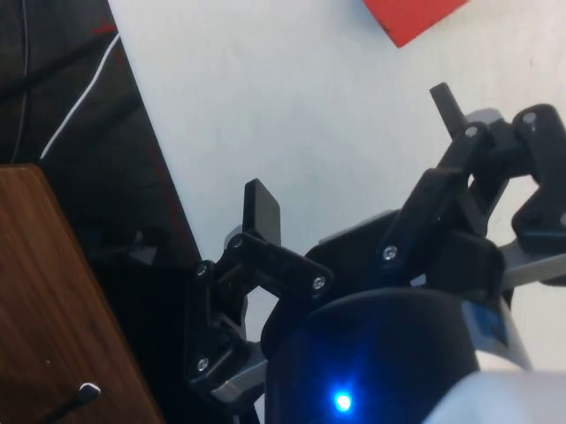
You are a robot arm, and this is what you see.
Operator: Locate a red cube with one point.
Robot: column 411, row 18
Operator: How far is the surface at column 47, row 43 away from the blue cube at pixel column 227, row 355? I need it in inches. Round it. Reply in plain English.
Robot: No blue cube in view, so I can't say.
